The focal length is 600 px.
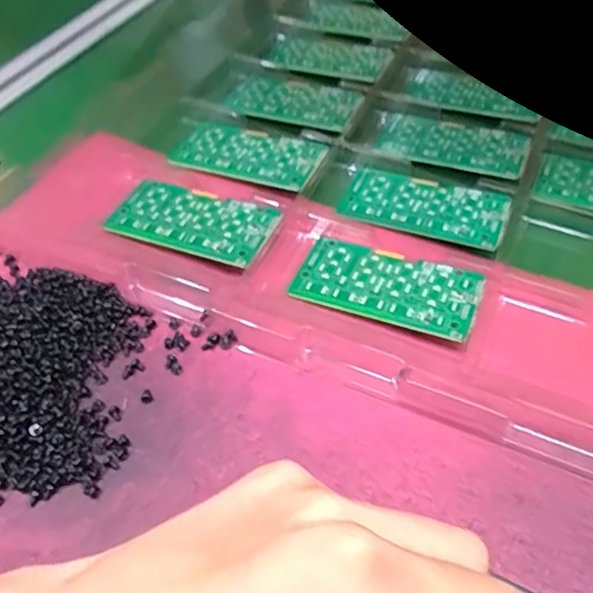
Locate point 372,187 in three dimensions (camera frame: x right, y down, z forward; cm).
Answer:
(4.7, -6.8, 37.3)

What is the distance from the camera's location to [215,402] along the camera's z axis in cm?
28.2

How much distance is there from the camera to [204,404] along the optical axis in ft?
0.921

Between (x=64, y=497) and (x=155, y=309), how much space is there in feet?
0.337

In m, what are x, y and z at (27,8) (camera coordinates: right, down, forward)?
(-0.487, -0.522, 1.093)

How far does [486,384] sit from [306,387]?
0.085 meters

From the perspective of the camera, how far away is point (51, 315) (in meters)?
0.298

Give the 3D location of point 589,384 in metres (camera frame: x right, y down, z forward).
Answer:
(0.140, 0.042, 0.290)

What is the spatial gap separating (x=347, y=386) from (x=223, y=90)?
25.8 centimetres

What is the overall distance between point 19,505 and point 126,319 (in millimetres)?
99

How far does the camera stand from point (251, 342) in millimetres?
304

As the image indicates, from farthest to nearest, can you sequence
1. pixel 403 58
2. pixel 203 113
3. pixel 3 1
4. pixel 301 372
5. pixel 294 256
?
pixel 3 1 > pixel 403 58 > pixel 203 113 > pixel 294 256 > pixel 301 372

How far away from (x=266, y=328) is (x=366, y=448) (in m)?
0.080

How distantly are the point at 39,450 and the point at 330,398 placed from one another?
0.131 metres

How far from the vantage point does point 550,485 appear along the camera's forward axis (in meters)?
0.256

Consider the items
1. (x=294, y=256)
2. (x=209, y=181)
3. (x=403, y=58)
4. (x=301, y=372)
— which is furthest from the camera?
(x=403, y=58)

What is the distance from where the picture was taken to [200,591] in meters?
0.131

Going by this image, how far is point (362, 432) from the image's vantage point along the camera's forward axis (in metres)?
0.274

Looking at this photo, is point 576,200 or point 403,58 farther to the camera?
point 403,58

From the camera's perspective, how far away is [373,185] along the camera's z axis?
0.374m

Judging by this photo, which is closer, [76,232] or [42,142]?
[76,232]

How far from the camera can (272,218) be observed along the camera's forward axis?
34.3 cm

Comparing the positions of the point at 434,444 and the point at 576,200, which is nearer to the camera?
the point at 434,444
